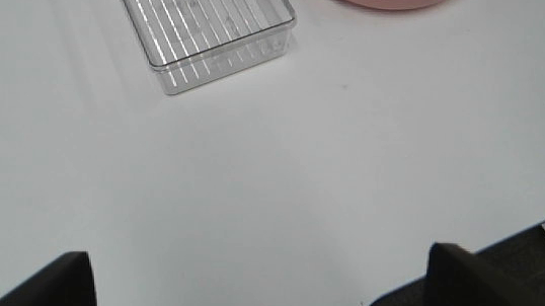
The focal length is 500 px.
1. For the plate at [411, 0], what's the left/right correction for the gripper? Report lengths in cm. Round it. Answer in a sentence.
To line the gripper up with the plate at [411, 0], it needs to move 15 centimetres right.
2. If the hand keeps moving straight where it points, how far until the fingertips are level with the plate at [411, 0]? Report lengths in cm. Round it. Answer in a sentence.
The approach depth from the fingertips to the plate at [411, 0] is about 39 centimetres.
